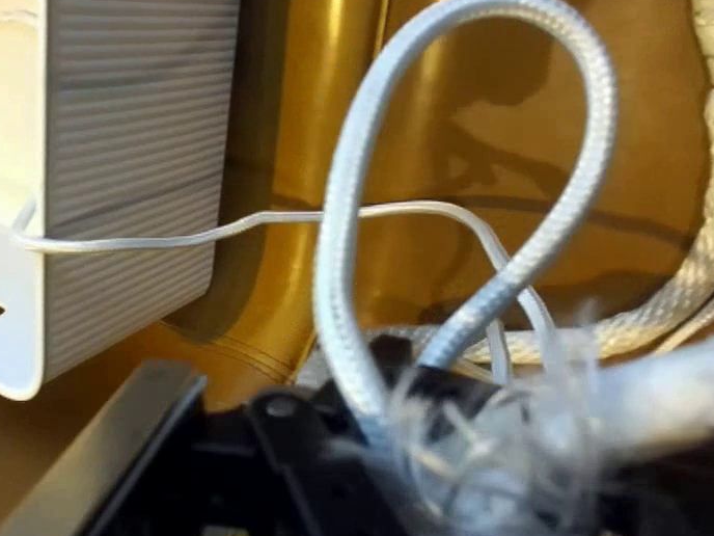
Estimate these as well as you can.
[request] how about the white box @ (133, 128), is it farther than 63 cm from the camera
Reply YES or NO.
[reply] NO
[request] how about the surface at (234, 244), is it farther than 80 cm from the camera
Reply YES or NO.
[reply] NO
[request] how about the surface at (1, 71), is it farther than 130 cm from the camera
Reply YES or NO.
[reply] NO
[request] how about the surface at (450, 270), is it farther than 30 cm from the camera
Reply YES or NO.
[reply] YES
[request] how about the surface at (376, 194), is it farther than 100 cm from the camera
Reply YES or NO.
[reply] NO
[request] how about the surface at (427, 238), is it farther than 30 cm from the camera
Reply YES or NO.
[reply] YES
